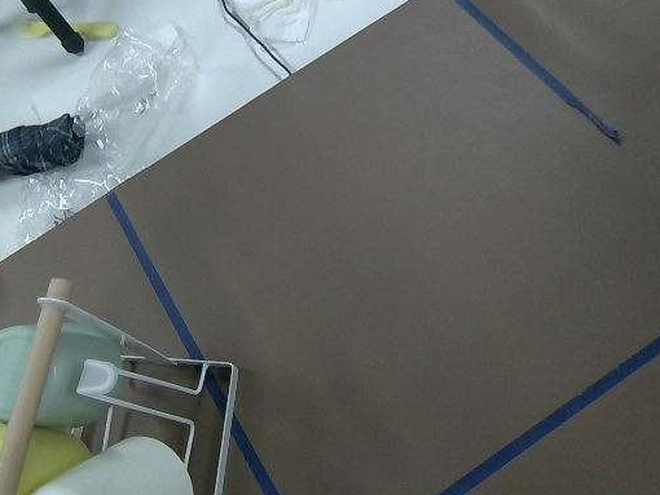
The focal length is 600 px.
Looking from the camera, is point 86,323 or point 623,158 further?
point 623,158

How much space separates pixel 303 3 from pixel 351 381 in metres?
0.530

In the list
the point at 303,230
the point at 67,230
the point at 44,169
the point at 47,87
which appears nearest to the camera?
the point at 303,230

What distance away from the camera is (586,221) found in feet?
1.647

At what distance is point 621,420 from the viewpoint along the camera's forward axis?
44.0 cm

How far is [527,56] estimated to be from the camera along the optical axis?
57.4 cm

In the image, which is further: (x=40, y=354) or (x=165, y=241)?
(x=165, y=241)

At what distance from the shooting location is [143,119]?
726mm

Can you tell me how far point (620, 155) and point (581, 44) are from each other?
0.122 m

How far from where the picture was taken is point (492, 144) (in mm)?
544

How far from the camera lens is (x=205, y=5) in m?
0.818

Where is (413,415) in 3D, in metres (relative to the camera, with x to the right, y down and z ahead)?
(0.064, 0.130, 0.463)

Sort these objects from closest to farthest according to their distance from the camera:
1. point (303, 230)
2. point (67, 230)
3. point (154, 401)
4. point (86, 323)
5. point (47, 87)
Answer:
1. point (86, 323)
2. point (154, 401)
3. point (303, 230)
4. point (67, 230)
5. point (47, 87)

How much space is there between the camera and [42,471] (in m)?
0.347

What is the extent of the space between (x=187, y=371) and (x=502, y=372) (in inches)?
10.09

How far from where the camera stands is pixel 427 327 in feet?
1.602

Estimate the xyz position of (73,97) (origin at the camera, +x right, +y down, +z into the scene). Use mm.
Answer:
(-338, -197, 787)

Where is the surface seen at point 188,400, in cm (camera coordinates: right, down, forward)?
(-11.7, 12.6, 49.4)

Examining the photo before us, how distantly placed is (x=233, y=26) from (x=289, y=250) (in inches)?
15.86

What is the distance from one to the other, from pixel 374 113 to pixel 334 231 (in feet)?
0.419

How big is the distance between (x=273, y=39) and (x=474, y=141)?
0.351 m

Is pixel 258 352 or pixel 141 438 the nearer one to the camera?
pixel 141 438

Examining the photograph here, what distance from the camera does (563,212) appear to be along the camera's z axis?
0.508 metres
